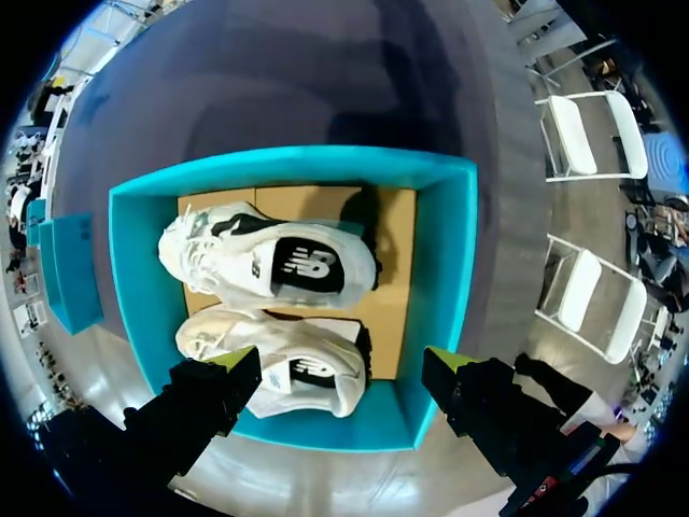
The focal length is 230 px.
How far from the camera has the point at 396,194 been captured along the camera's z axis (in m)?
0.268

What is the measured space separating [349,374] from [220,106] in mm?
411

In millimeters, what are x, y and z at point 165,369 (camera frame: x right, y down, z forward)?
(-271, 162, 240)

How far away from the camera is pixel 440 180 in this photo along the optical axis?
0.189m

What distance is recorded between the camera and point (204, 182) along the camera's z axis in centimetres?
20.0

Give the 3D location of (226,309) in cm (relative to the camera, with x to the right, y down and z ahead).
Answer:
(-16.7, 6.6, 29.3)

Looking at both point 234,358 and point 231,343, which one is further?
point 231,343

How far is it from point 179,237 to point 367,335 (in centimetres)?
27.3

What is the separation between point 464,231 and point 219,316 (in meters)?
0.302

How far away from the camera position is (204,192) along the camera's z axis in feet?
0.889

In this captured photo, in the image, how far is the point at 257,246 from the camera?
192 millimetres

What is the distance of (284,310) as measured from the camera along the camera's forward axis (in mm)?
305

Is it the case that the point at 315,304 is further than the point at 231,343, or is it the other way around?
the point at 231,343

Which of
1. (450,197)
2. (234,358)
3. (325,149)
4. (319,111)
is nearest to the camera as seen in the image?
(234,358)

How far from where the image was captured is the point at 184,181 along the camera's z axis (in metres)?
0.180

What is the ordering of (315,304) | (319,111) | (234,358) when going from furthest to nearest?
(319,111)
(315,304)
(234,358)

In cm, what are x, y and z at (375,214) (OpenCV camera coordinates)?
(4.0, -6.0, 27.5)

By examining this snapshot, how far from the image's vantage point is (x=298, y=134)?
0.261 metres

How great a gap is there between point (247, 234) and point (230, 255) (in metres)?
0.027

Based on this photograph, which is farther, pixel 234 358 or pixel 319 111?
pixel 319 111

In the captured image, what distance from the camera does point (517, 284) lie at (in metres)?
0.288

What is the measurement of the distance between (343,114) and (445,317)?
0.268 meters

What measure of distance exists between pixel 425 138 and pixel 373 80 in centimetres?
11.4
